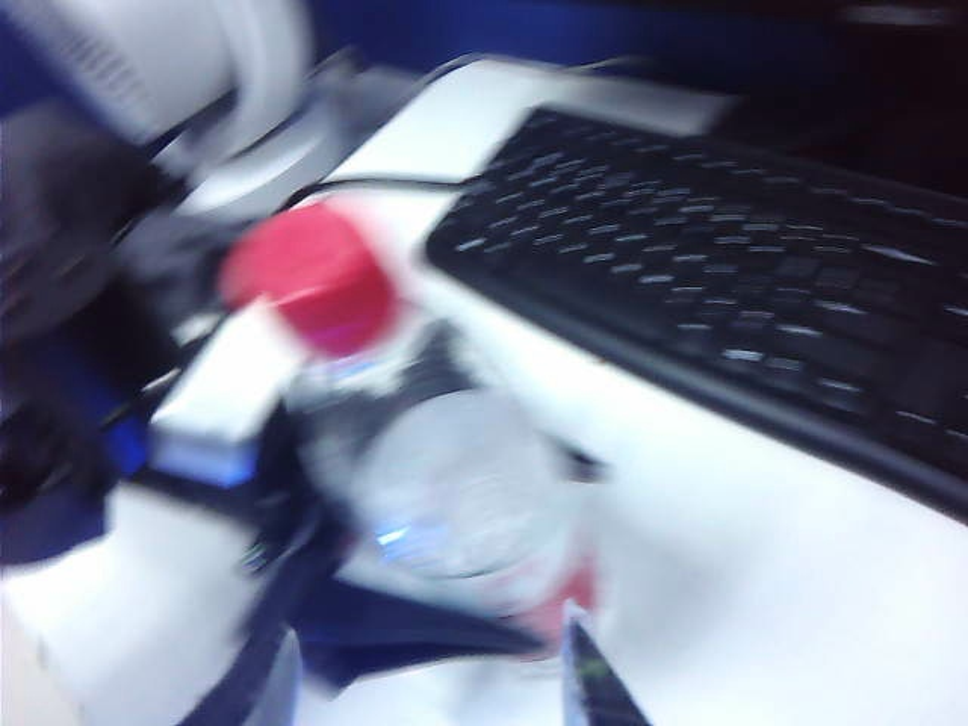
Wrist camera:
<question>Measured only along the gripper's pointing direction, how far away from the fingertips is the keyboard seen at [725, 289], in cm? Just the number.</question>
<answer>26.4</answer>
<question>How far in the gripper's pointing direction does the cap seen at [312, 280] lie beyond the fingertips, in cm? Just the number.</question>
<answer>5.7</answer>
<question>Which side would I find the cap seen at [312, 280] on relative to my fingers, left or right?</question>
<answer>left</answer>
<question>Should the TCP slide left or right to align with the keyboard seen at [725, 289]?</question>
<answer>right</answer>
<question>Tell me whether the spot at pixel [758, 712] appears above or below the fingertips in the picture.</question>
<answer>below</answer>
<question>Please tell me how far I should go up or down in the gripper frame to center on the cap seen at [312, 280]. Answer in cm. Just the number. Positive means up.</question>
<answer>2.6</answer>
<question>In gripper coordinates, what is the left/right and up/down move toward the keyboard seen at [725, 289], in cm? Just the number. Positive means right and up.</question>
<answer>(12.4, -7.3)</answer>
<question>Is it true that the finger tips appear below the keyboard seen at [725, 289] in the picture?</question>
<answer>yes</answer>
